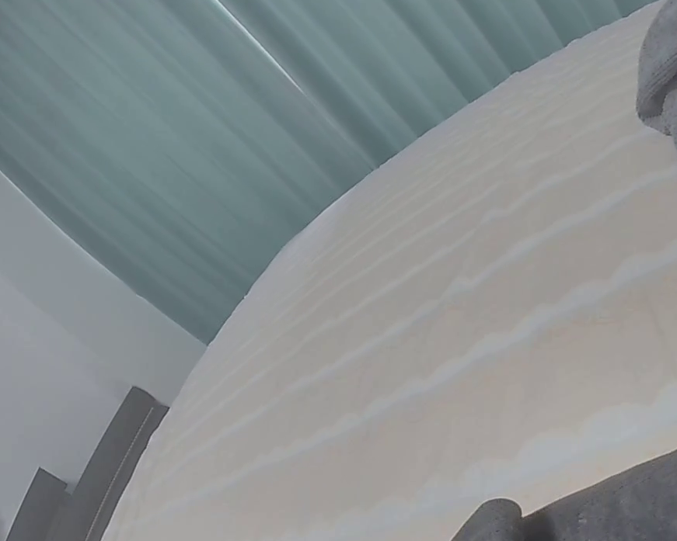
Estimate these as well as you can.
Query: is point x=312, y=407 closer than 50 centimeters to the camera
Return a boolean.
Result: True
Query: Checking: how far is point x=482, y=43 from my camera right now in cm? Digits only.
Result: 122.9
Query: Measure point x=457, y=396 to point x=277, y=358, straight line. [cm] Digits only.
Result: 34.6
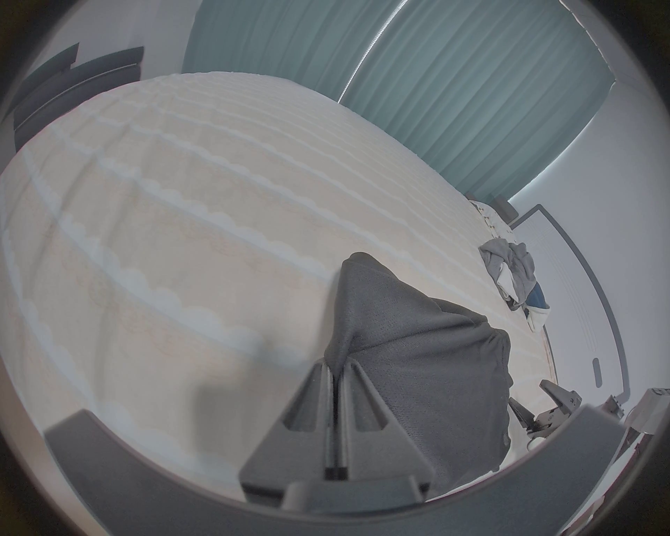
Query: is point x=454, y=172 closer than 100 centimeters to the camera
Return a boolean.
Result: False
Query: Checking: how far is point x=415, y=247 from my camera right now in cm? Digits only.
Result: 26.0
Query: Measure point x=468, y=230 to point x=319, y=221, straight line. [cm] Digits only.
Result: 60.8
